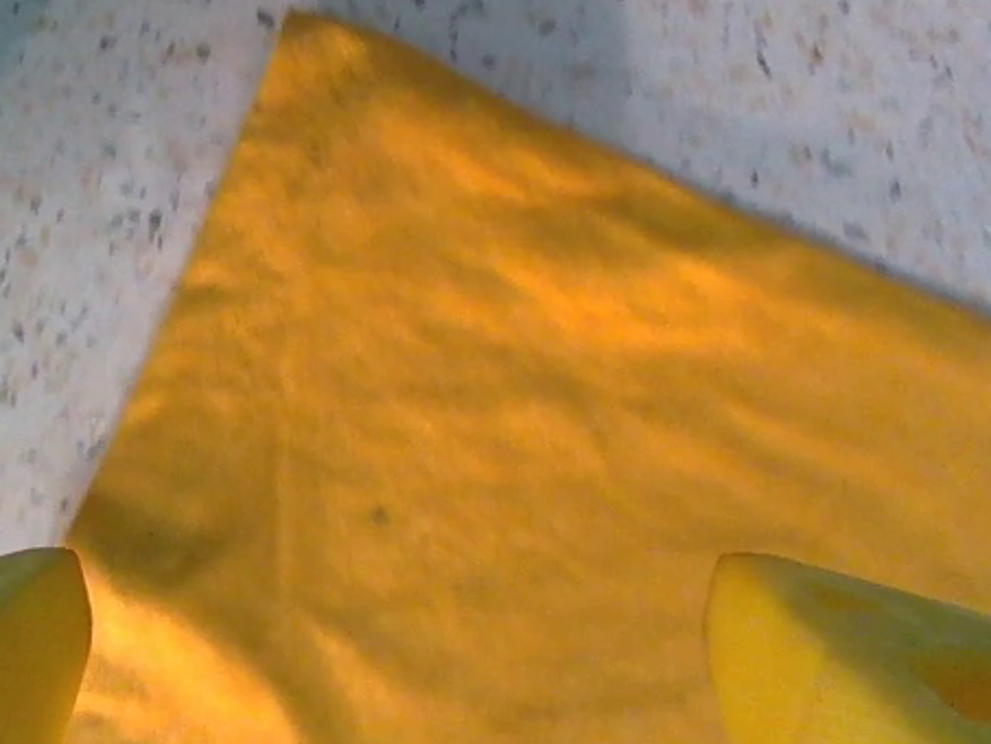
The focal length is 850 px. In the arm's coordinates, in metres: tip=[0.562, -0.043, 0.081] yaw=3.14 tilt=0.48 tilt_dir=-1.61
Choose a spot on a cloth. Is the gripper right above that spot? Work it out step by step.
Cloth: at (556, 419)
Where the gripper would land: (388, 476)
Offset right in the picture ~ 0.031 m
Offset up in the picture ~ 0.010 m
Picture right, in the arm's axes = (cos(yaw), sin(yaw)) = (cos(3.14), sin(3.14)) = (-1.000, 0.002)
Picture up, in the arm's axes = (-sin(yaw), cos(yaw)) = (-0.002, -1.000)
Move = offset right * picture right + offset up * picture up = 0.031 * (-1.000, 0.002) + 0.010 * (-0.002, -1.000) = (-0.031, -0.010) m
Target = tip + move = (0.562, -0.043) + (-0.031, -0.010) = (0.531, -0.053) m
Length of the move = sqrt((-0.031)**2 + (-0.010)**2) = 0.033 m
Lined up (within 0.02 m)? 0.033 >= 0.02, so no
